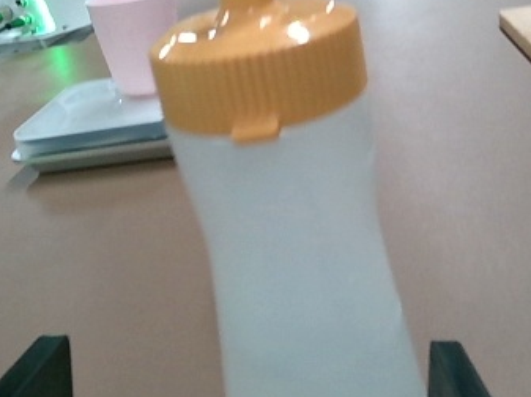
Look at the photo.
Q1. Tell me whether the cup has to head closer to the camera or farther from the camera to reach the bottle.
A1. Closer.

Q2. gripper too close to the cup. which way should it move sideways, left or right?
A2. Right.

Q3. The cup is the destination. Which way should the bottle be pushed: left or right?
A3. Left.

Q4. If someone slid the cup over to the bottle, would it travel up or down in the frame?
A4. Down.

